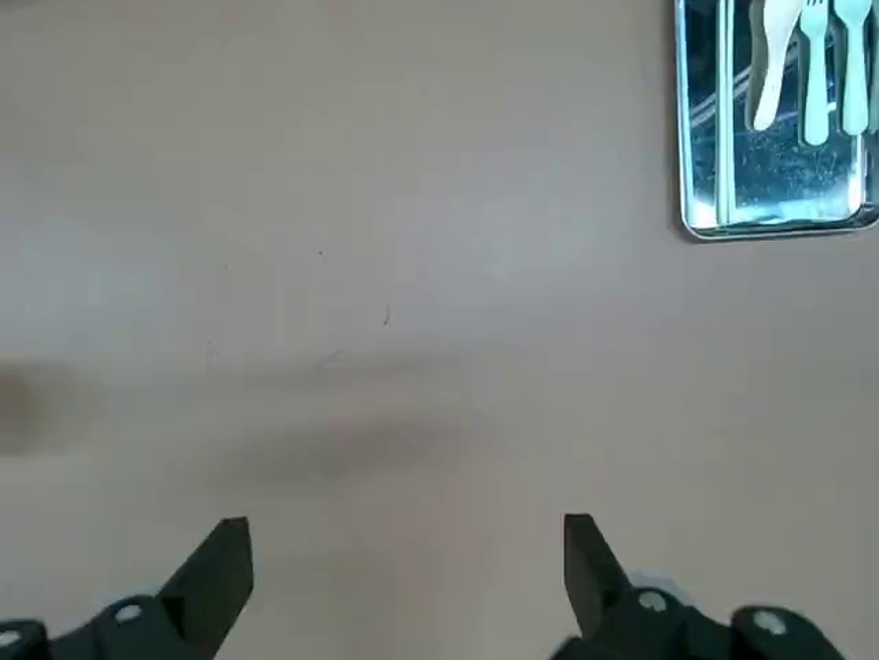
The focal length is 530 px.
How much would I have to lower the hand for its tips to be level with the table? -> ~0.405 meters
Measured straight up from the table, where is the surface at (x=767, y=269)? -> ~0.000 meters
